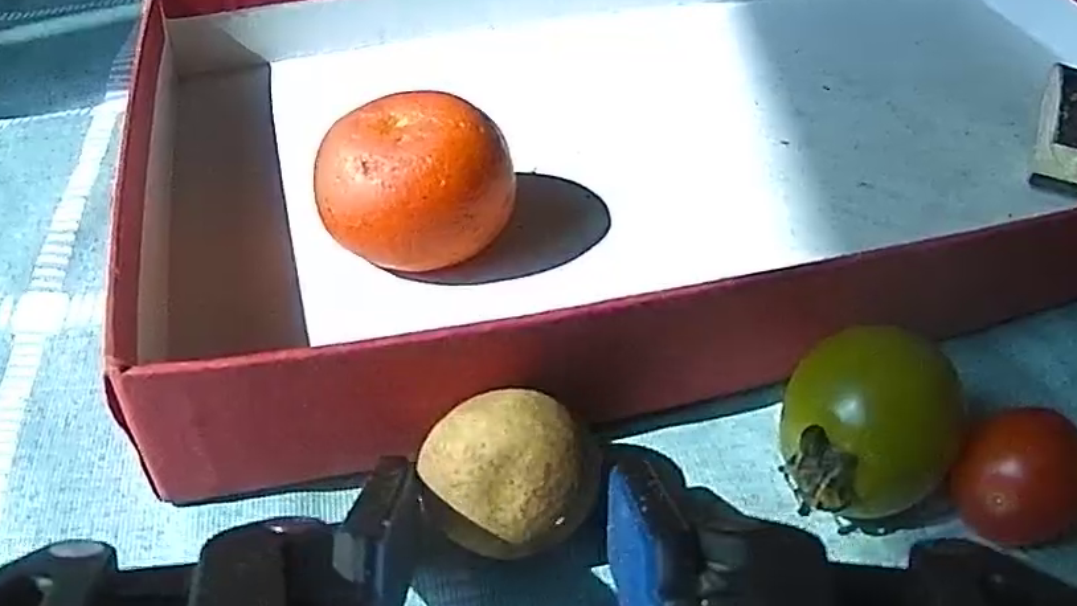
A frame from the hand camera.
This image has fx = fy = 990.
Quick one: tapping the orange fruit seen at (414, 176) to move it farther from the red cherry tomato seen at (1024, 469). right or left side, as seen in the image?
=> right
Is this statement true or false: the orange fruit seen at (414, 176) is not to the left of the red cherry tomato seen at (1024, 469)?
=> false
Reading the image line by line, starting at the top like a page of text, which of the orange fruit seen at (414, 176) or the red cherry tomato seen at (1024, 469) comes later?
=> the red cherry tomato
